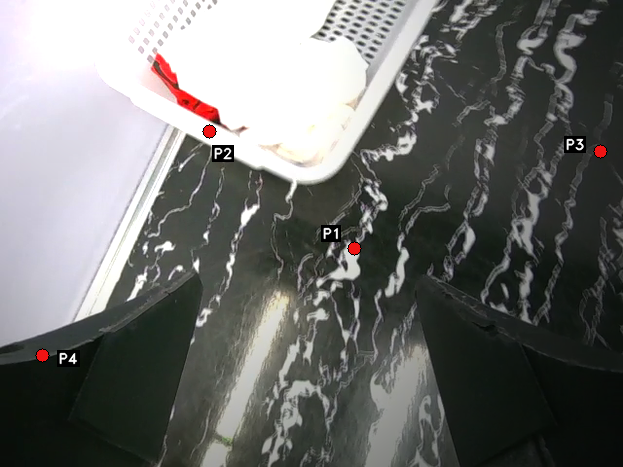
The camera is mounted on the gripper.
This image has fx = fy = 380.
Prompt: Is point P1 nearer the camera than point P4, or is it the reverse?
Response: point P4

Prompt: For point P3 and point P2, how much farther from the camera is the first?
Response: approx. 7.3 centimeters

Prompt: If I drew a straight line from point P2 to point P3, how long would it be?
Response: approx. 40.6 centimeters

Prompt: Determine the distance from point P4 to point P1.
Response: approx. 35.7 centimeters

